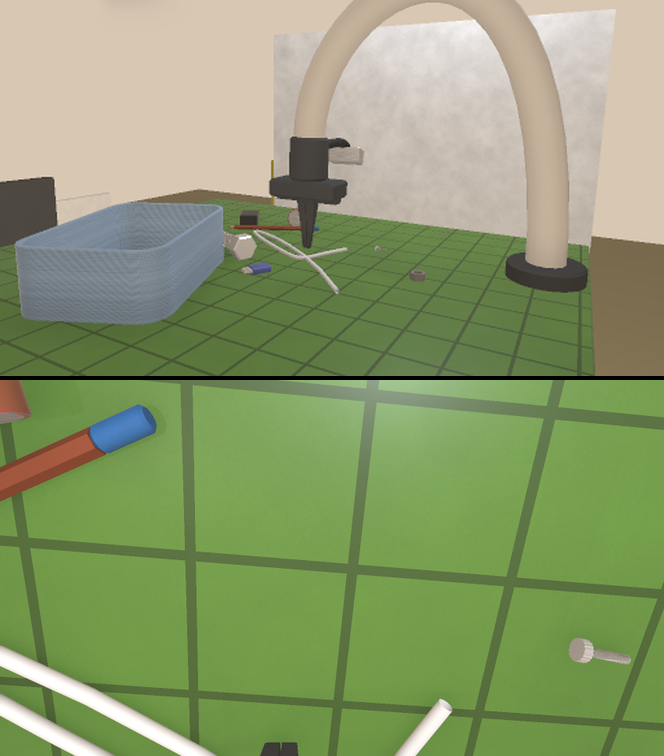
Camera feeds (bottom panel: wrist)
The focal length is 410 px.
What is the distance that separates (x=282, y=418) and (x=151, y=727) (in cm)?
10.4

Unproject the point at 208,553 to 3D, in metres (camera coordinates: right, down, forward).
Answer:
(-0.035, -0.004, 0.117)

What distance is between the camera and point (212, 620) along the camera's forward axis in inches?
4.88

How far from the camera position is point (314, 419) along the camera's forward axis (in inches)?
4.18

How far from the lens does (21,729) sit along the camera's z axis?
0.447 feet

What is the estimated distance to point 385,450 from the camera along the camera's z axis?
0.356 ft

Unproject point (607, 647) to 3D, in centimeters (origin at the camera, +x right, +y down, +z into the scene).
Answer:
(8.6, 2.5, 12.8)

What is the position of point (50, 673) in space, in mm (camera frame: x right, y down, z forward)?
(-87, 32, 126)

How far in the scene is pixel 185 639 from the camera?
0.126 metres

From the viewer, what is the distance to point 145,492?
4.40 inches

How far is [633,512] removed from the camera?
11.4 centimetres

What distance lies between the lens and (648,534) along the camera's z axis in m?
0.116

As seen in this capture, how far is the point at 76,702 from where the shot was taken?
5.24 inches
